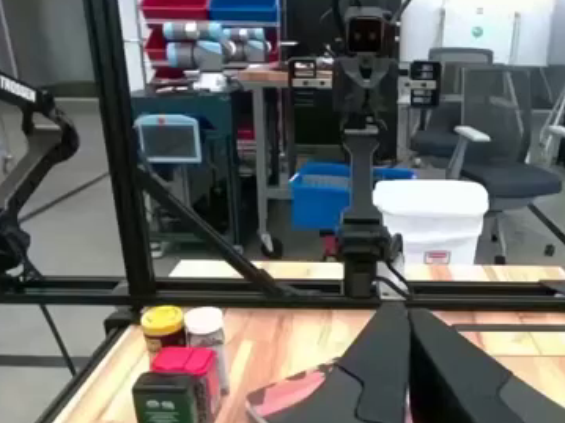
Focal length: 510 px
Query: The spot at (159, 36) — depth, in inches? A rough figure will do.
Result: 151 in
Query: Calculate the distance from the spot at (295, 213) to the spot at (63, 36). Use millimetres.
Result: 3787 mm
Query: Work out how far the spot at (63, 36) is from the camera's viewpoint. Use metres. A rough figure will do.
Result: 5.01 m
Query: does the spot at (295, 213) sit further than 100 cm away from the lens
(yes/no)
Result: Yes
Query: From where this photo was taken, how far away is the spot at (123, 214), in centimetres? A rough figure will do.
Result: 82 cm
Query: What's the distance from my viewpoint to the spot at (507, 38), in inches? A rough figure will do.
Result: 169 in
